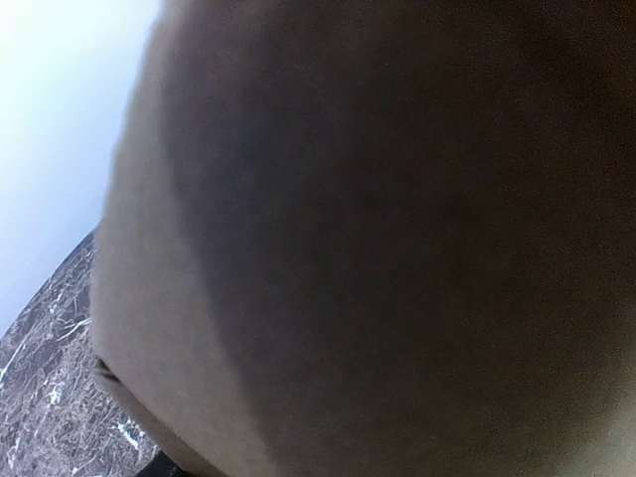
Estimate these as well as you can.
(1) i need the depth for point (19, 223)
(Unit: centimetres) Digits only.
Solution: 46.1
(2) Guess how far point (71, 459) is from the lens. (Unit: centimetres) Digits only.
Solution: 24.4
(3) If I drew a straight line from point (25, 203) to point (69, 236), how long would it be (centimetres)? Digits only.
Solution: 11.6
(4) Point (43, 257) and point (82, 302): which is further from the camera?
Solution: point (43, 257)
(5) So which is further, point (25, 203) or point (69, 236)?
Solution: point (69, 236)
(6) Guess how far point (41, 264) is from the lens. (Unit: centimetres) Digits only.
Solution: 50.5
